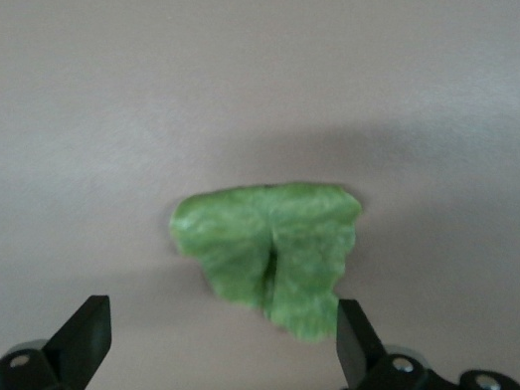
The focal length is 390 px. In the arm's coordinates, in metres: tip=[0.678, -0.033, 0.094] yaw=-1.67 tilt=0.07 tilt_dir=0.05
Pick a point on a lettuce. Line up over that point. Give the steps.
Lettuce: at (270, 252)
Spot straight below the gripper: (234, 264)
Gap right in the picture ≈ 0.024 m
Gap up in the picture ≈ 0.007 m
Picture right, in the arm's axes = (cos(yaw), sin(yaw)) = (cos(-1.67), sin(-1.67)) = (-0.099, -0.995)
Picture up, in the arm's axes = (-sin(yaw), cos(yaw)) = (0.995, -0.099)
Move = gap right × picture right + gap up × picture up = 0.024 × (-0.099, -0.995) + 0.007 × (0.995, -0.099) = (0.005, -0.025) m
New position = tip + move = (0.678, -0.033) + (0.005, -0.025) = (0.683, -0.058) m
Distance to move = √(0.005² + (-0.025)²) = 0.025 m
Lined up already (within 0.02 m)? 0.025 ≥ 0.02, so no
